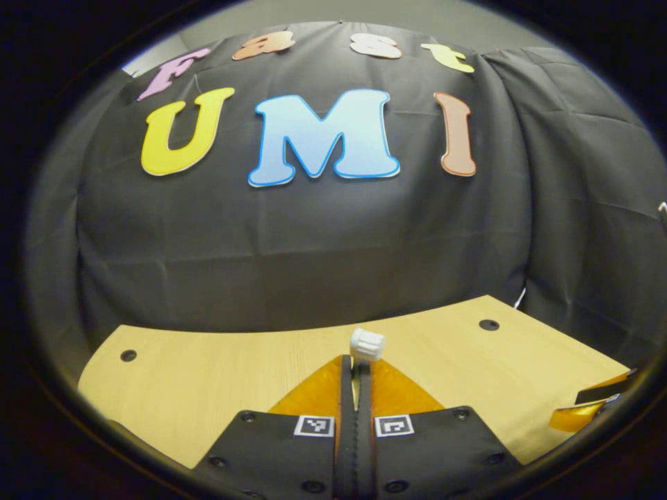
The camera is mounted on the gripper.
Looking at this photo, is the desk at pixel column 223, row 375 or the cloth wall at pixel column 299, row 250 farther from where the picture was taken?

The cloth wall.

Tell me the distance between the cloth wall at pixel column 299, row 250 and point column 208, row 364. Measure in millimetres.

About 411 millimetres.

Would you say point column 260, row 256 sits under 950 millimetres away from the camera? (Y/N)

Y.

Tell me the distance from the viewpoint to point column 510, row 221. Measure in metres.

About 0.734 metres.

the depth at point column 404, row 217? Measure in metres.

About 0.648 metres.

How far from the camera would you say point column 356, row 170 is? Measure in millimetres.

About 603 millimetres.

